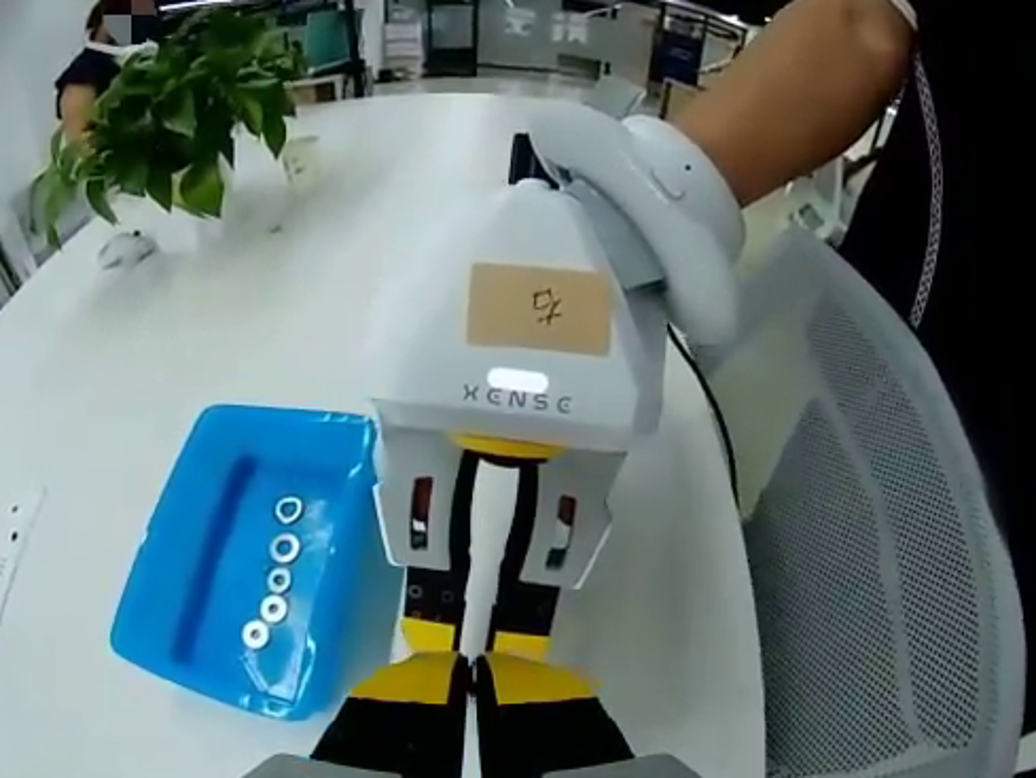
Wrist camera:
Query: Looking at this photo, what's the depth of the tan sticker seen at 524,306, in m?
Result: 0.07
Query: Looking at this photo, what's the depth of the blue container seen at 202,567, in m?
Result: 0.24
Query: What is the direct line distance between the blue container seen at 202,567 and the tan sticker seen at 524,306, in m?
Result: 0.26
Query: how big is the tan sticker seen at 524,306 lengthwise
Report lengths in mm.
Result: 25
